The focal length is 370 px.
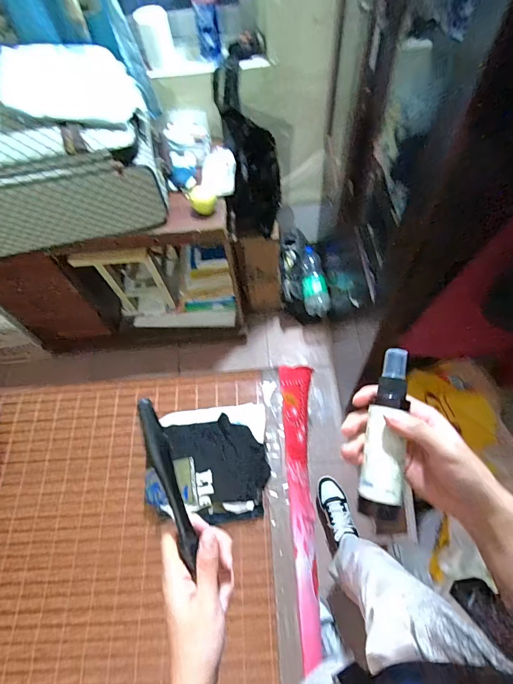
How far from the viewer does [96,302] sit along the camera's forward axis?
4.426 ft

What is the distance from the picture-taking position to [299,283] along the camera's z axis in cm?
153.1

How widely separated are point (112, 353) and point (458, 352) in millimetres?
1350

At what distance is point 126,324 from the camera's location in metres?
1.563

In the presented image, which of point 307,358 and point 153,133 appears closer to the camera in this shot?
point 153,133

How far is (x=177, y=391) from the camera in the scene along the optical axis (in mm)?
1126

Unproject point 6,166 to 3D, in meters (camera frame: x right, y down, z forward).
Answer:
(-0.550, -0.387, 0.825)

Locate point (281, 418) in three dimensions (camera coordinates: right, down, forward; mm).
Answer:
(71, 220, 1075)

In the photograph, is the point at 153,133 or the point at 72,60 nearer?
the point at 72,60

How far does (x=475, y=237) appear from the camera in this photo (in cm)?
62.4

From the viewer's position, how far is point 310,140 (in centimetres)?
124.8

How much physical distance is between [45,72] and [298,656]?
141.9 cm

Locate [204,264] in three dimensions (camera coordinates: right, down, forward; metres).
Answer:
(-0.202, -0.298, 1.445)

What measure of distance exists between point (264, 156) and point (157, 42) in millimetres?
402

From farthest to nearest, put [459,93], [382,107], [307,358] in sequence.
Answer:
[307,358], [382,107], [459,93]

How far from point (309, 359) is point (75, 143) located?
3.567 ft

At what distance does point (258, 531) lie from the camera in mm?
944

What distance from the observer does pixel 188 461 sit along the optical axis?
95.2 cm

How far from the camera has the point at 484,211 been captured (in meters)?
0.595

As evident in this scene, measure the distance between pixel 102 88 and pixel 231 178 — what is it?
0.374 meters

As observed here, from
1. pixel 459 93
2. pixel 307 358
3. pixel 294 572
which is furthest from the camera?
pixel 307 358

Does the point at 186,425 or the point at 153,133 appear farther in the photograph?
the point at 153,133

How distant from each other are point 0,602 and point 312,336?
1297 mm
